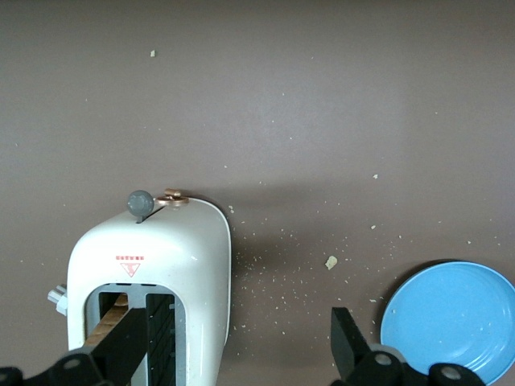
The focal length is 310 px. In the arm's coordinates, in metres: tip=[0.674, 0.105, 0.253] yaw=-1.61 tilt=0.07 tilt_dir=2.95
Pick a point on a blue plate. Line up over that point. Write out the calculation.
Blue plate: at (451, 315)
Where the gripper would land: (254, 212)
Offset right in the image ≈ 0.277 m
Offset up in the image ≈ -0.156 m
Image right, in the arm's axes = (cos(yaw), sin(yaw)) = (cos(-1.61), sin(-1.61)) = (-0.039, -0.999)
Image up, in the arm's axes = (-sin(yaw), cos(yaw)) = (0.999, -0.039)
Move = offset right × image right + offset up × image up = 0.277 × (-0.039, -0.999) + (-0.156) × (0.999, -0.039) = (-0.167, -0.271) m
New position = tip + move = (0.674, 0.105) + (-0.167, -0.271) = (0.507, -0.166) m
Length of the move = √((-0.167)² + (-0.271)²) = 0.318 m
Lined up to begin with (within 0.02 m)? 0.318 ≥ 0.02, so no
